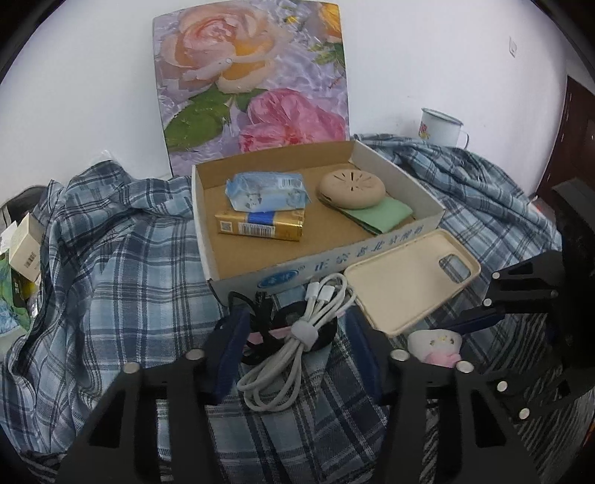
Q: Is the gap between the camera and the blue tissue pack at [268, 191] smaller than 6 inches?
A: no
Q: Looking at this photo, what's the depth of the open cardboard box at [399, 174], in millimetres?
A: about 254 millimetres
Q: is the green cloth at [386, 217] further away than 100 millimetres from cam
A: yes
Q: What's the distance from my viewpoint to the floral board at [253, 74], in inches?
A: about 9.9 inches
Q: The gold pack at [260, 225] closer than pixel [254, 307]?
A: no
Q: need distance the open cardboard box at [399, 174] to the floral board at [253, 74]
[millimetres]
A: about 247 millimetres
